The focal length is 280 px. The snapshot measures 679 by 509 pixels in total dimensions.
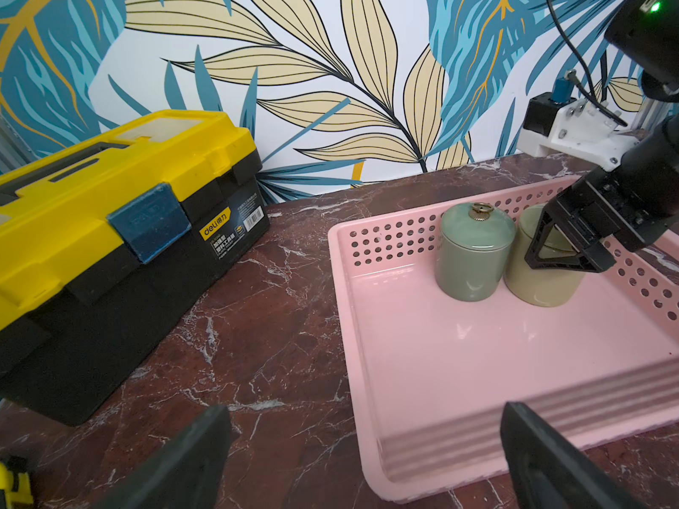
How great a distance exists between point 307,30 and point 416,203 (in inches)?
12.12

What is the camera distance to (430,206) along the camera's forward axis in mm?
348

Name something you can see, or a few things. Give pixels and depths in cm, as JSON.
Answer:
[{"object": "yellow-green tea canister", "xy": [540, 286], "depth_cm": 29.7}, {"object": "green tea canister", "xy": [471, 256], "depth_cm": 28.9}]

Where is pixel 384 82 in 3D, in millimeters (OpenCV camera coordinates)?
(82, -286, 501)

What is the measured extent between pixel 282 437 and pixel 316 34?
515 millimetres

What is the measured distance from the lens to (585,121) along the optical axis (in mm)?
227

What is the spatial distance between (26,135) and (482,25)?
751 millimetres

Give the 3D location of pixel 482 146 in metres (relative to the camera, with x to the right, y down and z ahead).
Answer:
(0.312, -0.220, 0.594)

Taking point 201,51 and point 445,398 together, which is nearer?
point 445,398

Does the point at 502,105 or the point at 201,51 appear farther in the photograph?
the point at 502,105

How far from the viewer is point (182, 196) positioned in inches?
13.51

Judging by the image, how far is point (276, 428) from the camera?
0.915ft

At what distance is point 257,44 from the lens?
44.9 centimetres

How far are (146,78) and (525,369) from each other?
622mm

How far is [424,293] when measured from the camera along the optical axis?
1.161ft

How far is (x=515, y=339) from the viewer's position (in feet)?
0.96

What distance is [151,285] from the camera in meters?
0.34

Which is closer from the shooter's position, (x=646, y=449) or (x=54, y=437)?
(x=646, y=449)
